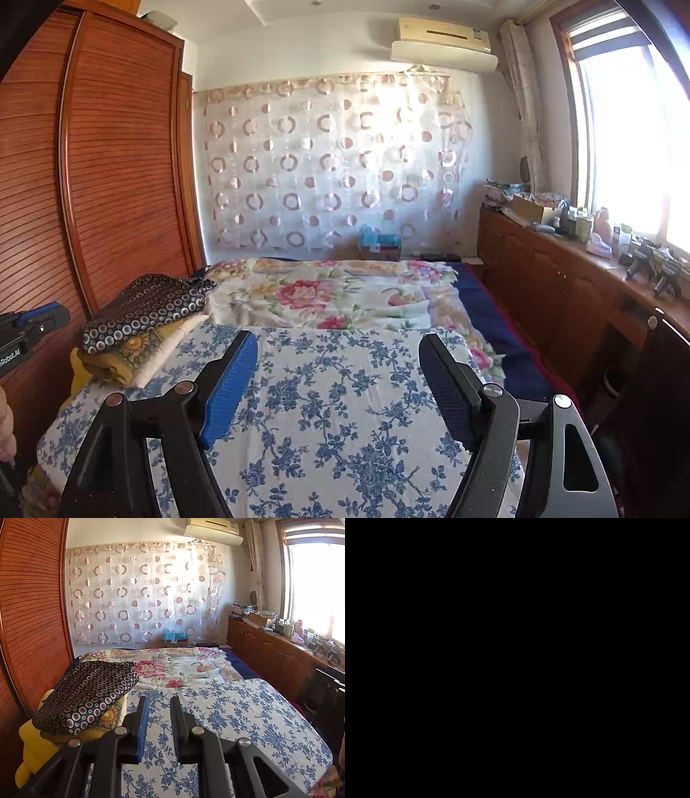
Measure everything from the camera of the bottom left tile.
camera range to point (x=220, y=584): 200.4 cm
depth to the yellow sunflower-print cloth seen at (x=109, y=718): 28.0 cm
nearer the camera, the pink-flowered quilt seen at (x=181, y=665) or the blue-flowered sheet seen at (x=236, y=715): the blue-flowered sheet
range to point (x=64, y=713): 23.4 cm
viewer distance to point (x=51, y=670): 76.8 cm
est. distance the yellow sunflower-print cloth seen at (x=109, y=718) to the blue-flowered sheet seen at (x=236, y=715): 33.1 cm
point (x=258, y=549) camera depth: 151.2 cm
